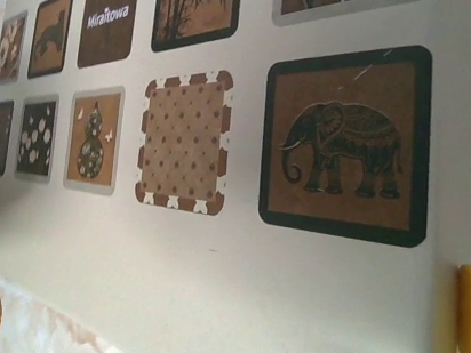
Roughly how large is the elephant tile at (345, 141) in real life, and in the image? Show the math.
Physical size ≈ 4.2 cm
Endpoints: (342, 234), (348, 54)
Size in the image = √((348 − 342)² + (234 − 54)²) = 180 px
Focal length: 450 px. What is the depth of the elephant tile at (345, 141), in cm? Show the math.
Depth = focal length × physical size / size in the image = 450 × 4.2 / 180 = 10.5 cm
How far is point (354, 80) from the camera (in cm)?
10.5
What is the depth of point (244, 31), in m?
0.13
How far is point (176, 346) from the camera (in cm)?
12.8
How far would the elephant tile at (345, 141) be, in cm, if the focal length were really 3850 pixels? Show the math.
Depth = focal length × physical size / size in the image = 3850 × 4.2 / 180 = 89.8 cm
